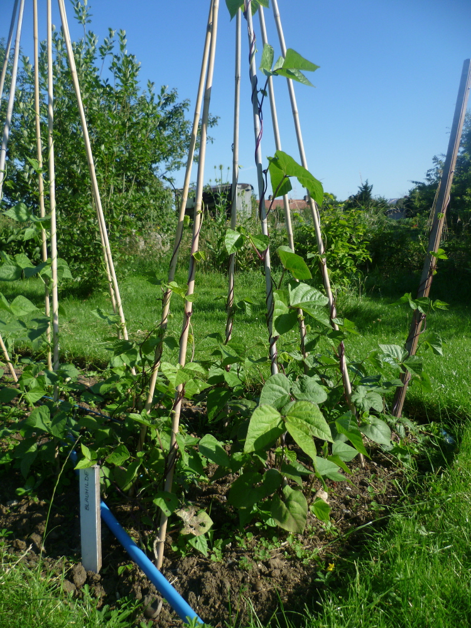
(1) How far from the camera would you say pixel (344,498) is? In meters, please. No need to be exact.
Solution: About 1.83 meters.
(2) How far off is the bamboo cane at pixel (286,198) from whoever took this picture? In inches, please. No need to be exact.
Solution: About 70 inches.
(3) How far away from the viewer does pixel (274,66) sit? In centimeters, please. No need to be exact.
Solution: About 154 centimeters.
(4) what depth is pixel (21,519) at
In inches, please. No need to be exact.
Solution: About 66 inches.
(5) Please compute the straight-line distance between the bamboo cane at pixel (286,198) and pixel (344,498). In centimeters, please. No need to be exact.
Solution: About 112 centimeters.
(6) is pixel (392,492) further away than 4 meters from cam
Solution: No.
